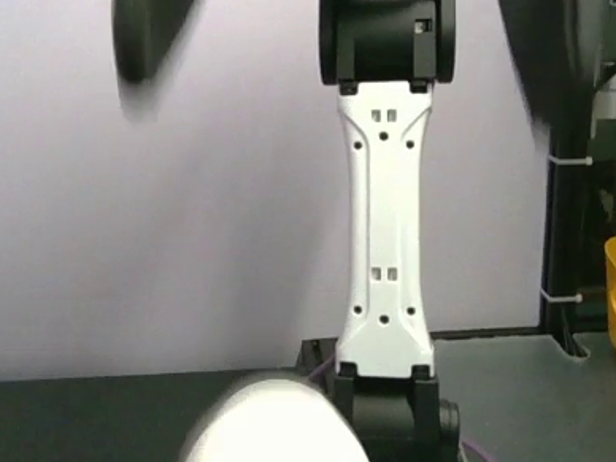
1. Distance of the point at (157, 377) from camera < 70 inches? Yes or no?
Yes.
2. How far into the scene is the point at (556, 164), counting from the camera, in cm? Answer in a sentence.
The camera is separated from the point at (556, 164) by 75.5 centimeters.
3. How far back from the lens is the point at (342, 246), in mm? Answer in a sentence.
Seen from the camera, the point at (342, 246) lies at a depth of 776 millimeters.
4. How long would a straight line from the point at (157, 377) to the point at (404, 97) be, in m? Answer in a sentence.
The vector from the point at (157, 377) to the point at (404, 97) has a length of 0.456 meters.
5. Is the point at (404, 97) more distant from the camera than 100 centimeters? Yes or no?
No.
